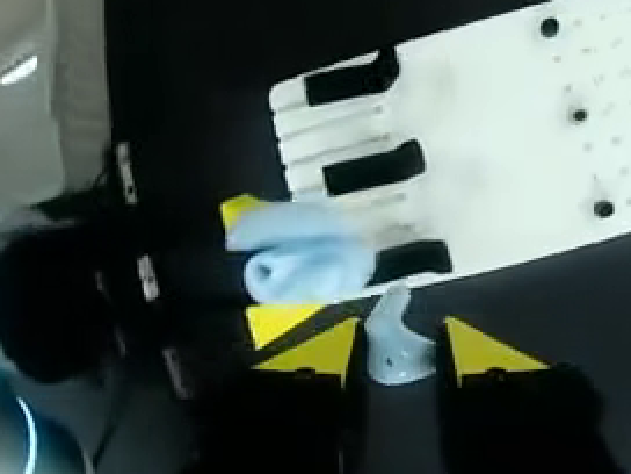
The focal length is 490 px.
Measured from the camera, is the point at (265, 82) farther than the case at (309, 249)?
Yep
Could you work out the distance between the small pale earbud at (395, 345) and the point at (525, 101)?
232 mm
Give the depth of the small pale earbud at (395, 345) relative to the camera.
104 mm
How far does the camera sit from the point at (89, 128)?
385 mm
